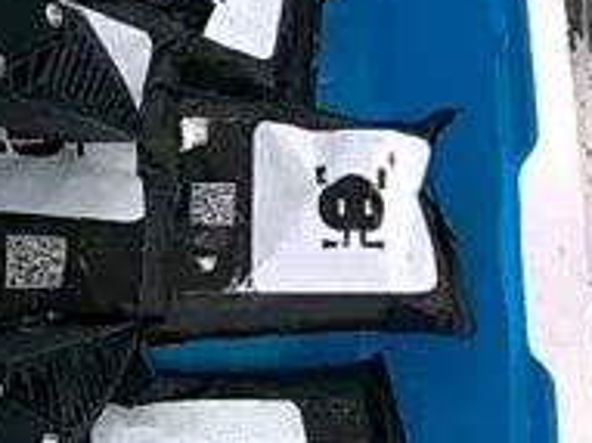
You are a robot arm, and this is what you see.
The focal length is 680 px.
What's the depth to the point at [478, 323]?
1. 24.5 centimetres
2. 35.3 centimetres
1

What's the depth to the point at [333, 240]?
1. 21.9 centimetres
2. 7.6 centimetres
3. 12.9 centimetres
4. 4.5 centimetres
1

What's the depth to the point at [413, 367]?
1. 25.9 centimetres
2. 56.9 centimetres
1

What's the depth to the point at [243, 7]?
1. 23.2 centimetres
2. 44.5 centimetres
1

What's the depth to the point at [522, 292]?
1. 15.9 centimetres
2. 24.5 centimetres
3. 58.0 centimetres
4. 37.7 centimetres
2

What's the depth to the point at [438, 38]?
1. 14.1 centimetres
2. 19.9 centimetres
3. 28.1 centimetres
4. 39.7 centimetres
3

